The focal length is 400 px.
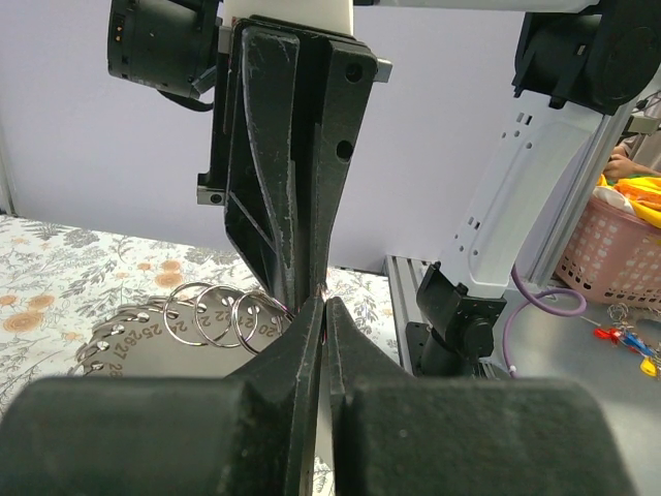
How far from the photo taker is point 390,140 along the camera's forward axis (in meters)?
0.69

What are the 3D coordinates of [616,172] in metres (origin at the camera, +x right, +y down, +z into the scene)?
(0.561, -0.161, 0.787)

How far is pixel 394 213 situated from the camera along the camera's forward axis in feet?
2.47

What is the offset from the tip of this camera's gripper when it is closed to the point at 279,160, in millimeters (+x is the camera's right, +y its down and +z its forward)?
(-18, -56, 14)

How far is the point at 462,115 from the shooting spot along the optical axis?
0.67 meters

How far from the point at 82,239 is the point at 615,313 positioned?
0.94m

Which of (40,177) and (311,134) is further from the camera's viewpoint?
(40,177)

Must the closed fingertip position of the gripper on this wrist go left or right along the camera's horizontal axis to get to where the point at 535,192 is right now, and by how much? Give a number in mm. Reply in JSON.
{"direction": "right", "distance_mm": 187}

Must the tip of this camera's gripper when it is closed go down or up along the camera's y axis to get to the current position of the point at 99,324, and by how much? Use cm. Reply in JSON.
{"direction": "down", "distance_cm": 7.2}

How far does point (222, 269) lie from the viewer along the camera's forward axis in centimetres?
65.7

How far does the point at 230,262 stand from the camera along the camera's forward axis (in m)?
0.68

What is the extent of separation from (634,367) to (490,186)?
43.5 cm

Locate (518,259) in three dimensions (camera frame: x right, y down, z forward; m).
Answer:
(0.365, 0.013, 0.785)

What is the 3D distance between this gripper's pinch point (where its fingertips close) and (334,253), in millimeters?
642

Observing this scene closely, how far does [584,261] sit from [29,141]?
40.55 inches

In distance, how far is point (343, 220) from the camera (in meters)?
0.76

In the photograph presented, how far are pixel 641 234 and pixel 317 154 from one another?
709 millimetres

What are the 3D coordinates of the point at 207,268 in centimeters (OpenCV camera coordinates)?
(-20.5, 2.4, 65.3)

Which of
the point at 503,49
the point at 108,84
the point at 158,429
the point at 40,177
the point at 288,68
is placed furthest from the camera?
the point at 40,177

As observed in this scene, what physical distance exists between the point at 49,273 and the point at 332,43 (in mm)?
598

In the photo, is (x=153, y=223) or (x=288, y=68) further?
(x=153, y=223)

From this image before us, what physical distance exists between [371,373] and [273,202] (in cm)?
10.1

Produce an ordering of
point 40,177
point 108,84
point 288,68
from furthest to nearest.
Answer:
point 40,177 → point 108,84 → point 288,68

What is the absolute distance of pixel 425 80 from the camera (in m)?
0.64

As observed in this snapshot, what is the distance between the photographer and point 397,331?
0.58 m

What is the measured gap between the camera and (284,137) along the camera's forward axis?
162mm

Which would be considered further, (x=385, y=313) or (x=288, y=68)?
(x=385, y=313)
